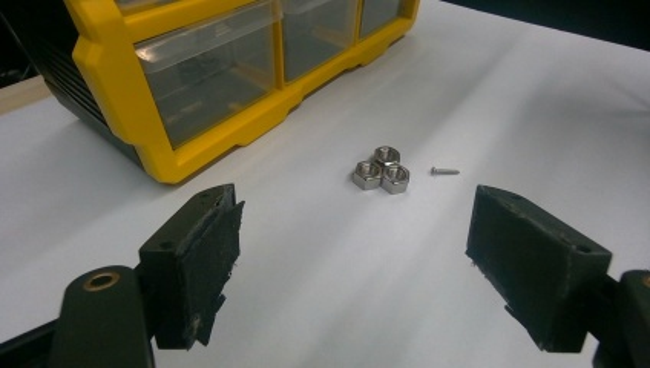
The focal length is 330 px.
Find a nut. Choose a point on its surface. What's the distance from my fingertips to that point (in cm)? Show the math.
Where the fingertips would meet: pixel (353, 206), depth ≈ 11.4 cm
Nut: pixel (396, 172), depth ≈ 26.0 cm
Forward = object depth − fingertip depth = 26.0 − 11.4 = 14.6 cm
Right of the fingertips ≈ 4.6 cm
Down from the fingertips ≈ -1.7 cm
Distance = √(forward² + right² + down²) = √(14.6² + 4.6² + (-1.7)²) = 15.4 cm
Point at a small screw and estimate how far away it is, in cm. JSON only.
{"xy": [436, 172], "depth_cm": 27.8}
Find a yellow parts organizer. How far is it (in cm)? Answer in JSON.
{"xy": [200, 68], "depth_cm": 22.9}
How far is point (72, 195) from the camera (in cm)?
24.4
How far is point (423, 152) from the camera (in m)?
0.29
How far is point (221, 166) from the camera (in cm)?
27.1
